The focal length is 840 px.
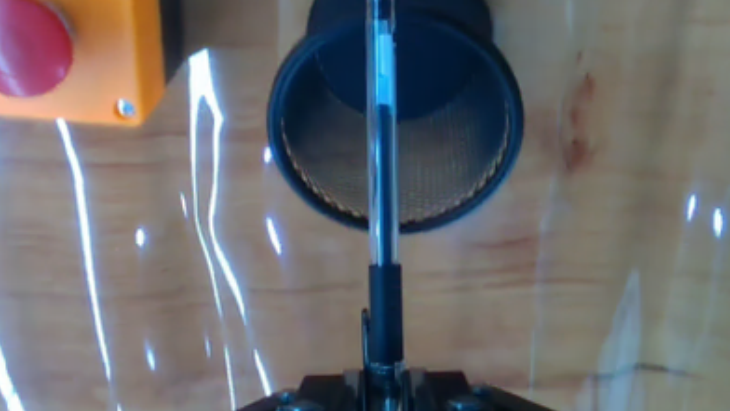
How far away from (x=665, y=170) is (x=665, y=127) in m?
0.022

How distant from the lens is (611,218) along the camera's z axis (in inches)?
15.83

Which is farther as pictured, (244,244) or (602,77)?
(244,244)

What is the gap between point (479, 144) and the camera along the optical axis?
31.8 cm

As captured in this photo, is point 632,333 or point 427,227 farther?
point 632,333

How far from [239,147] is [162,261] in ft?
0.264

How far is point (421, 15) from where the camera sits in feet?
0.860

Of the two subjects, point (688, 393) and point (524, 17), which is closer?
point (524, 17)

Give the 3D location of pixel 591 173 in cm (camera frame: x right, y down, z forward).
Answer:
(10.6, -1.5, 39.0)

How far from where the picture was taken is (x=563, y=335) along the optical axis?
0.440 m

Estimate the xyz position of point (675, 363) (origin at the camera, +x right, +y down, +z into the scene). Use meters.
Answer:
(0.164, 0.083, 0.445)

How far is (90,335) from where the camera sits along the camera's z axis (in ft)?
1.527

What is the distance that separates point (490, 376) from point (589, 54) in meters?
0.188

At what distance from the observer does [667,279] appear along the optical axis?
1.370 ft

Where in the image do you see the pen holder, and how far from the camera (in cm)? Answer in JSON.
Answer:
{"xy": [449, 106], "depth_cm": 37.2}

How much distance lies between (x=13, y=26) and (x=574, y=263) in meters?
0.272

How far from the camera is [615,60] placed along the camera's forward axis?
1.184 ft

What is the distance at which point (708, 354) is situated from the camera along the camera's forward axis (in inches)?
17.33
